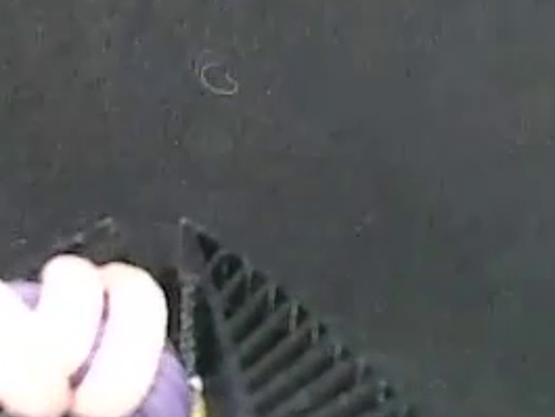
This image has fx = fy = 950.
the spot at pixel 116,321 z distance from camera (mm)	109
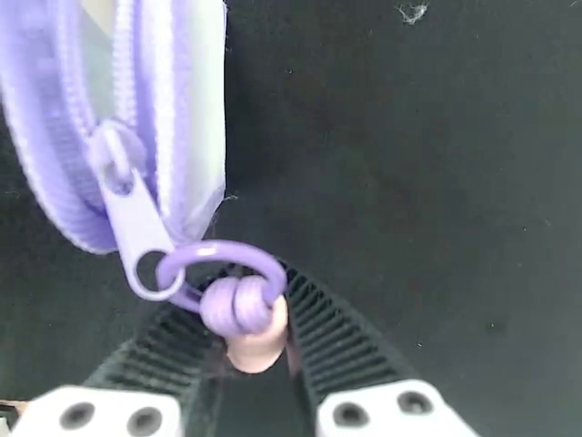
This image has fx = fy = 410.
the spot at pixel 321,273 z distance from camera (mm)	298
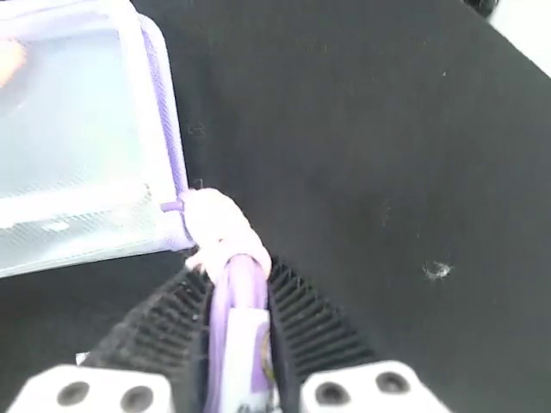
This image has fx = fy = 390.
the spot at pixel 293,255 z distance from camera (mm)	254
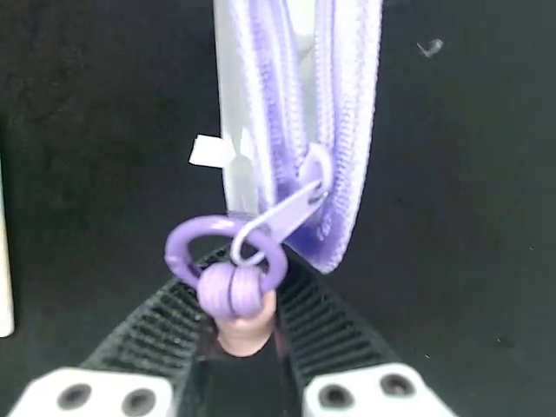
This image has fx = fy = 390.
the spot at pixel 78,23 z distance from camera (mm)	260
